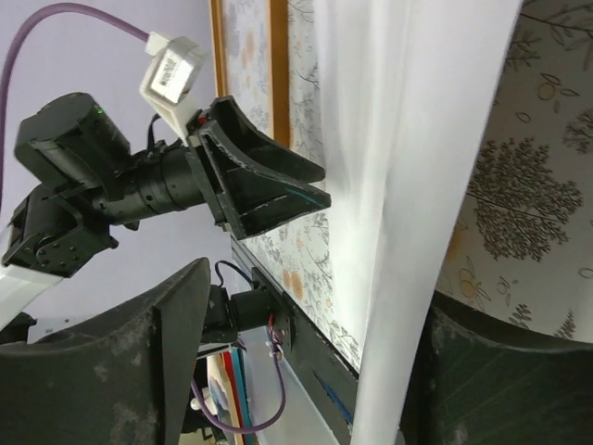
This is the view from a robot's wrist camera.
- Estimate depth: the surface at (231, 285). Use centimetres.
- It's roughly 91.8 centimetres from the lens.
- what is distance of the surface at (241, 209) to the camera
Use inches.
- About 12.1 inches from the camera.
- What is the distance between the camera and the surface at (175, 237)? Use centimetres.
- The depth is 84.4 centimetres.
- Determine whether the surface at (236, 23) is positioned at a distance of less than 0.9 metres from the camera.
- Yes.
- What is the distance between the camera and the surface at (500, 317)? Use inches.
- Estimated at 7.8 inches.
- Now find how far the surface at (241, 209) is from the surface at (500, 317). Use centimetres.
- Best guess: 20.3 centimetres.
